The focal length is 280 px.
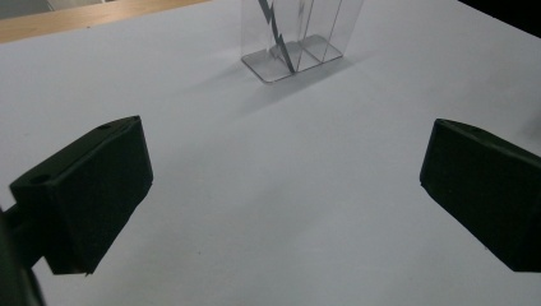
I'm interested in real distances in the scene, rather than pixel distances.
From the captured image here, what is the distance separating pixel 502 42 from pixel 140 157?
1.857 feet

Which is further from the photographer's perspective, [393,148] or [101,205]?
[393,148]

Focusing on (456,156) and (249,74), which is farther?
(249,74)

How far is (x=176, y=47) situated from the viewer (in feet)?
1.094

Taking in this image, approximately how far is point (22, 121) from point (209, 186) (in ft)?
0.582

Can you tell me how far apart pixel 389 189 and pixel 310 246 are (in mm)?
93

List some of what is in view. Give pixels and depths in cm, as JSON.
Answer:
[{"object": "pen", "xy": [278, 38], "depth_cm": 26.8}, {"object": "holder", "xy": [319, 32], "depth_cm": 29.6}]

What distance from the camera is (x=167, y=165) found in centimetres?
23.1

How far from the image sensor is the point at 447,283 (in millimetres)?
198

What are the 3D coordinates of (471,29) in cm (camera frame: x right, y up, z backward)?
(33.0, 20.3, -45.2)

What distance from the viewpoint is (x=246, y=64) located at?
32.4cm

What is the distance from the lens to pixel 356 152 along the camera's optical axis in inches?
10.39

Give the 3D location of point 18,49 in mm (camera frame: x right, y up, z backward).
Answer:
(-273, 113, -298)

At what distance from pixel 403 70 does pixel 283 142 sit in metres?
0.211

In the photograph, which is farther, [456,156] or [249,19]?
[249,19]

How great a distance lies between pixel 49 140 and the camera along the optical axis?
9.09 inches

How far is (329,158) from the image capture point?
0.839 feet

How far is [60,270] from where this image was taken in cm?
6.1
